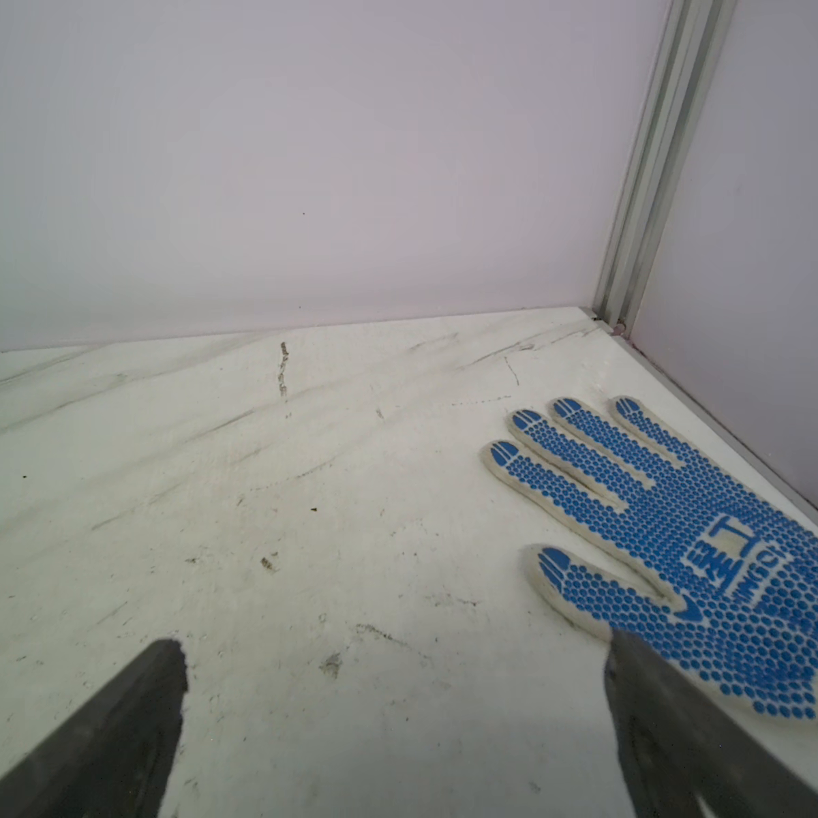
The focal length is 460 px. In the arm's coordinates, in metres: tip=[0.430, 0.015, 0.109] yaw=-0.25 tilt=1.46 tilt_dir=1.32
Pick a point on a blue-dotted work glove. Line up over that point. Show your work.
Blue-dotted work glove: pixel (739, 594)
Going straight down, the gripper lands: below the picture
Error right in the picture ≈ 0.157 m
Error up in the picture ≈ 0.073 m
Picture right, in the arm's axes = (cos(yaw), sin(yaw)) = (cos(-0.25), sin(-0.25)) = (0.969, -0.247)
Picture up, in the arm's axes = (-sin(yaw), cos(yaw)) = (0.247, 0.969)
Move = error right × picture right + error up × picture up = 0.157 × (0.969, -0.247) + 0.073 × (0.247, 0.969) = (0.170, 0.032) m
Target = tip + move = (0.430, 0.015) + (0.170, 0.032) = (0.600, 0.047) m
Length of the move = √(0.170² + 0.032²) = 0.173 m
Lined up to begin with (within 0.02 m)? 0.173 ≥ 0.02, so no
